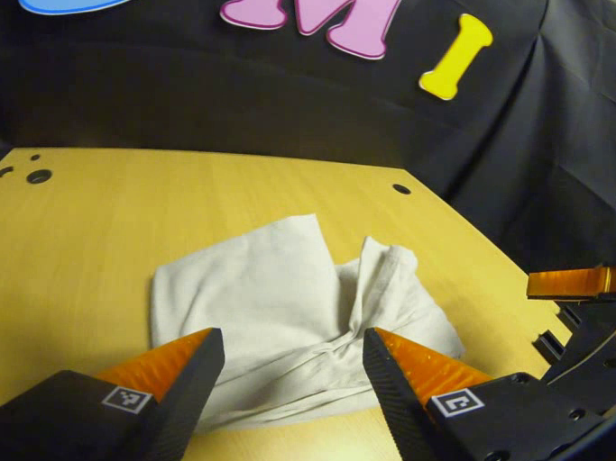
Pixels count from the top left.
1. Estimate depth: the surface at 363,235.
About 53.0 cm
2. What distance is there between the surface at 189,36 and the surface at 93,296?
About 38.8 cm
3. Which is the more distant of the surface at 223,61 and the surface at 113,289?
The surface at 223,61
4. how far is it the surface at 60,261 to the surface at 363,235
About 49.2 cm
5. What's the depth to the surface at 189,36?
About 27.5 cm
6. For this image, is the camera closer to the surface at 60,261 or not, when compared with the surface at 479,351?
Yep
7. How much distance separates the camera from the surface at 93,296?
About 24.9 cm
